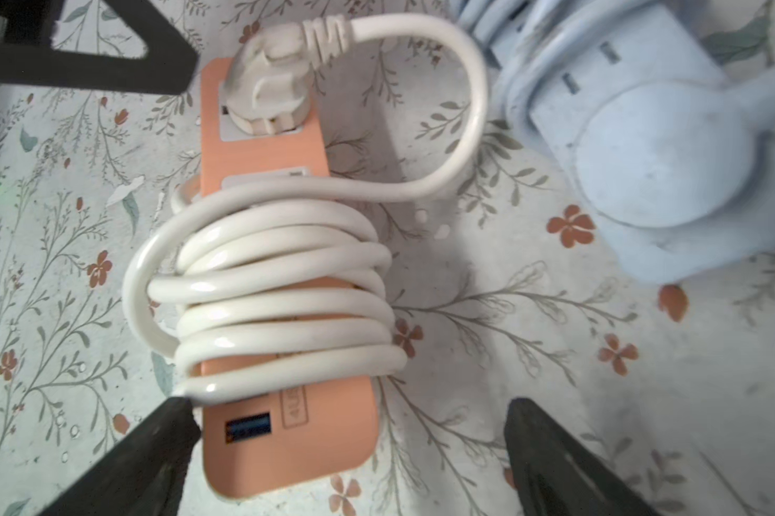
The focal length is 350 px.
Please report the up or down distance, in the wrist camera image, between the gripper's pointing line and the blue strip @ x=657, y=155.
About 2.4 in up.
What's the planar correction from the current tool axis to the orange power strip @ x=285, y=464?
Roughly 0.7 in left and 0.3 in down.
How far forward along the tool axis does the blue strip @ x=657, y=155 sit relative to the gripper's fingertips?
1.1 in along the approach axis.
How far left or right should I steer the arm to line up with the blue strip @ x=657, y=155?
My estimate is 3.2 in right.
